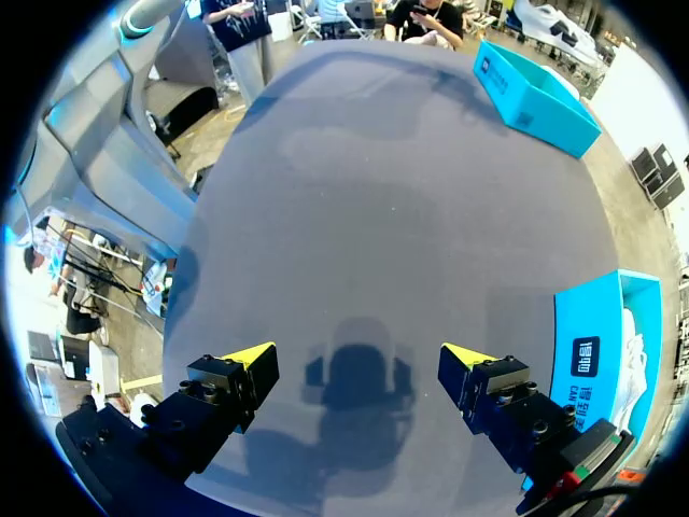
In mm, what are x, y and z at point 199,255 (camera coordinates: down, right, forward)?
(-15, -262, 305)

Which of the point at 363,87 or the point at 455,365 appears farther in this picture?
the point at 363,87

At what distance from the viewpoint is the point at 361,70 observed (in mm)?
466

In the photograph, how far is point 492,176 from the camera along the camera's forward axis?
13.30 inches

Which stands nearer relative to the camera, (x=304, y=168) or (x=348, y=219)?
(x=348, y=219)

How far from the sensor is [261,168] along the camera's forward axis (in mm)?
353

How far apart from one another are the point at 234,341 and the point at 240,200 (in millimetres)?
226

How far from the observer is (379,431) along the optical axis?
22.8cm

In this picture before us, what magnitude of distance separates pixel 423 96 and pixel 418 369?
562mm

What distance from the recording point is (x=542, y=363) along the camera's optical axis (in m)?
0.239

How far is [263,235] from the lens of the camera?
312 millimetres

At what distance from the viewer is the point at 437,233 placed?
30.5 centimetres

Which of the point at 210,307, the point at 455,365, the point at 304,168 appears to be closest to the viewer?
the point at 455,365

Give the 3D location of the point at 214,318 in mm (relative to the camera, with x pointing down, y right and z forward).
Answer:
(78, -210, 275)

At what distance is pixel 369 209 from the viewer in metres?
0.319

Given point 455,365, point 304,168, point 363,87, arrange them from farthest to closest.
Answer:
point 363,87
point 304,168
point 455,365

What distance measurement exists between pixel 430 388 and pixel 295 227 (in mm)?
284

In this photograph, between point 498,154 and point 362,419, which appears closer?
point 362,419

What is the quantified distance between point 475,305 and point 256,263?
0.308 meters

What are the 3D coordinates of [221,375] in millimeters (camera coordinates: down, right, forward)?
(40, -50, 63)

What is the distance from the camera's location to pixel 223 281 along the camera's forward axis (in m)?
0.291

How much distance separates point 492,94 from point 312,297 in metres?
0.683

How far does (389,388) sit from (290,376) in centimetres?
12.4
